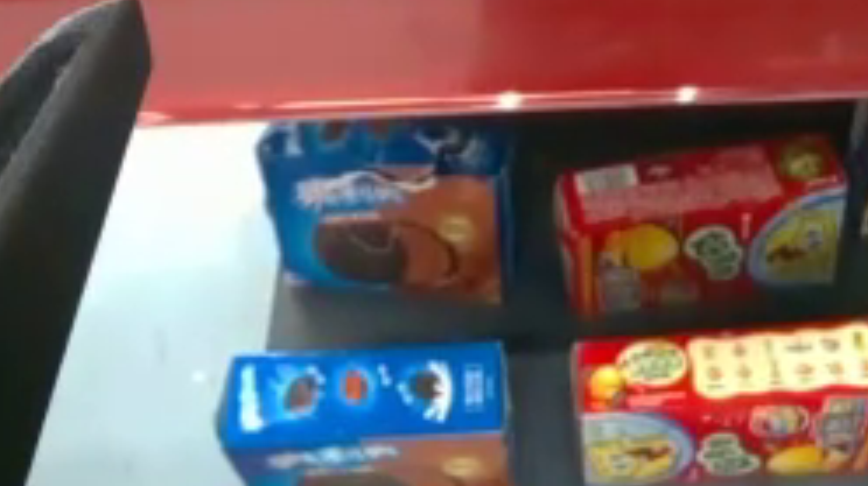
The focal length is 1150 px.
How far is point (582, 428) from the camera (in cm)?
50.8
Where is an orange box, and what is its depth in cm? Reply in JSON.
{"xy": [736, 400], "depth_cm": 50.2}
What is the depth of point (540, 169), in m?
0.625
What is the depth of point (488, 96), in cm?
28.3
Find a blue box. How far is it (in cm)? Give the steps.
Pixel: (365, 431)
Endpoints: (222, 439), (505, 424)
Apparent span = sqrt((505 - 222)^2 + (439 - 424)^2) = 283 px
True span ≈ 12.6 cm
Distance = focal length * true span / apparent span = 1150 * 12.6 / 283 = 51.2 cm
